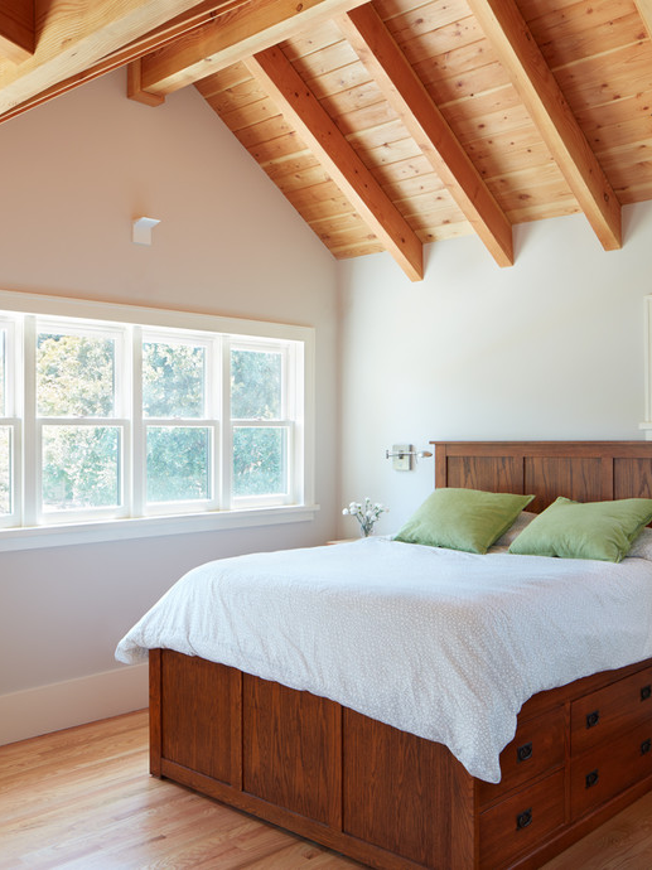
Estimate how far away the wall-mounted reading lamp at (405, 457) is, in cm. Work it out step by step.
Opposite edges: (384, 456), (431, 456)
True span ≈ 27.7 cm
Span in the image = 431 − 384 = 47 px
Focal length ≈ 880 px
Distance from the camera = focal length × true span / span in the image = 880 × 27.7 / 47 = 518.6 cm
